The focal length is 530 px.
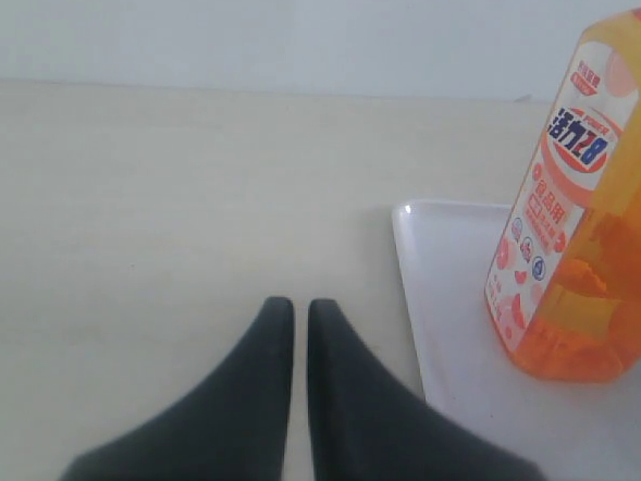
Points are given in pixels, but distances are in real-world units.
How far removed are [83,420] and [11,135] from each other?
0.37m

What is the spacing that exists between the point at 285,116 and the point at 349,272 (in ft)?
0.94

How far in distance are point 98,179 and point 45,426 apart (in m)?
0.26

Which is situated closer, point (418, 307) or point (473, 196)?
point (418, 307)

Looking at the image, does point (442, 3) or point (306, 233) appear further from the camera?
point (442, 3)

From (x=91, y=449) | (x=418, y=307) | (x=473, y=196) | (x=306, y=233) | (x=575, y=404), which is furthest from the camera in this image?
(x=473, y=196)

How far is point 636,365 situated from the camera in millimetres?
363

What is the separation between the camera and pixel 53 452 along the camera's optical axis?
0.28 metres

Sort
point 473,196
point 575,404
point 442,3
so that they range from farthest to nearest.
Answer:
point 442,3 → point 473,196 → point 575,404

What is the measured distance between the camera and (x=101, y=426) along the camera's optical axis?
0.30 meters

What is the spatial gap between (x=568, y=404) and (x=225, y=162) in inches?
14.28

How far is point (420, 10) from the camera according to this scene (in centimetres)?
63.4

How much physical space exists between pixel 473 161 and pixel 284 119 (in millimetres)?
222

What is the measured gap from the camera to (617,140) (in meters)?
0.25

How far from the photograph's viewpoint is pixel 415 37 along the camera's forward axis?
656 mm

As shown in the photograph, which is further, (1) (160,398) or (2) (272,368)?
(1) (160,398)

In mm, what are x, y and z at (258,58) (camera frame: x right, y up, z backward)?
(-77, 227, -657)

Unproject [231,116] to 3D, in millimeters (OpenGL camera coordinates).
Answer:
(-105, 145, -622)

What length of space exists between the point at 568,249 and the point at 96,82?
59.5 centimetres

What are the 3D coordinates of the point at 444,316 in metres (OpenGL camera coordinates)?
(0.088, -0.053, -0.385)

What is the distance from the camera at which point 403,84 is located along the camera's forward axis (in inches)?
27.38

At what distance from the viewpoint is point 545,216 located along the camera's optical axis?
298 mm

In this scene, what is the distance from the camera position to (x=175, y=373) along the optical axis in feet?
1.08
